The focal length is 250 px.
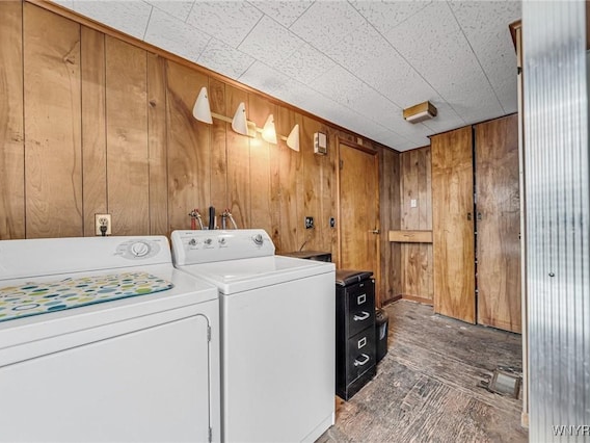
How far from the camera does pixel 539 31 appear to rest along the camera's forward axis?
0.61m

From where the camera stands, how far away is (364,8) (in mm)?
1250

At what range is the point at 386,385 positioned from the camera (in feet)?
5.83

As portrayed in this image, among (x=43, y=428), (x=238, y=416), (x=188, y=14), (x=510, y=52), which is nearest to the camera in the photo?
(x=43, y=428)

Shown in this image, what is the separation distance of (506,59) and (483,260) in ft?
6.42

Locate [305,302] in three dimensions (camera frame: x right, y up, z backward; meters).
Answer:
(0.05, -0.39, -1.19)

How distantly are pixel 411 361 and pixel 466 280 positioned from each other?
4.38 feet

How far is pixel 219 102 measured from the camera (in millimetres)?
1763

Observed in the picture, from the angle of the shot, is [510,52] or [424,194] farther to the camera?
[424,194]

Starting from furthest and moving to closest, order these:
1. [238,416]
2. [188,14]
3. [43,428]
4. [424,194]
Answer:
1. [424,194]
2. [188,14]
3. [238,416]
4. [43,428]

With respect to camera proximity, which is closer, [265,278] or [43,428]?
[43,428]

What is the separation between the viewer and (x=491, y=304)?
2.73 meters

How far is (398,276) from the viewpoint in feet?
12.5

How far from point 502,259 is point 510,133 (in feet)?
4.24

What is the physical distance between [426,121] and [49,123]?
3.05 meters

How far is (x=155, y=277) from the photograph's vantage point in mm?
1021

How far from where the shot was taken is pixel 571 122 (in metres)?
0.58

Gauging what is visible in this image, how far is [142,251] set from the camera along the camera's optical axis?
119 cm

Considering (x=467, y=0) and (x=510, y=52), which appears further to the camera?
(x=510, y=52)

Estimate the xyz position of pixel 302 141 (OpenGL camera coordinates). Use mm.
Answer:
(65, 773, -2405)

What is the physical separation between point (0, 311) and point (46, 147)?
92 centimetres

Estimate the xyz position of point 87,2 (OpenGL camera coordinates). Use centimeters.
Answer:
(-101, 106, -114)

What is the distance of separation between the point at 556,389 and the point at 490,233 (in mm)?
2648
